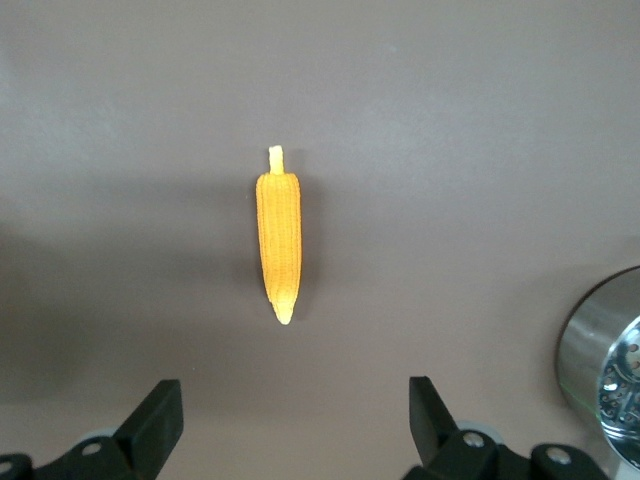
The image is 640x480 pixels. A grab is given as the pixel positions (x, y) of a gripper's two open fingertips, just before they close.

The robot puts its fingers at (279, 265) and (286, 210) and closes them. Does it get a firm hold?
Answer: No

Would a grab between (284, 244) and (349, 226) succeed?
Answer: No

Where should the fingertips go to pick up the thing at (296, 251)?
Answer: [[254, 239], [311, 237]]

